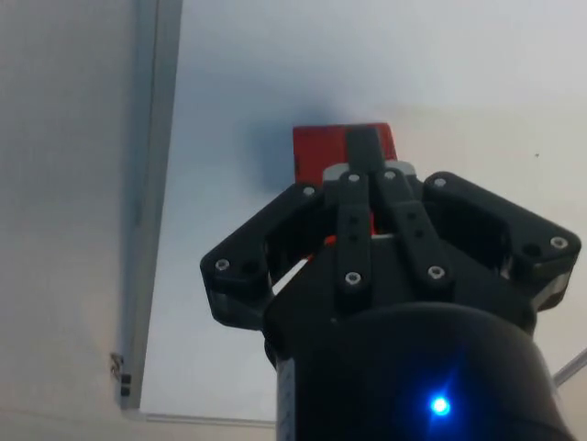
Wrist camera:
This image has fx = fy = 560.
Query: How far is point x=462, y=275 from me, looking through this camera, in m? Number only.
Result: 0.143
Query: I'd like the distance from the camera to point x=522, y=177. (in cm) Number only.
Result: 32.0
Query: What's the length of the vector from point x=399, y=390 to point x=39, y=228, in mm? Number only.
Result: 304
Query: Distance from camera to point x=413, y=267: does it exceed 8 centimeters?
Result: yes
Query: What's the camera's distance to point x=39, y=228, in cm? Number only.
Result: 34.9
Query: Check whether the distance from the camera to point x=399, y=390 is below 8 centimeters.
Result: no
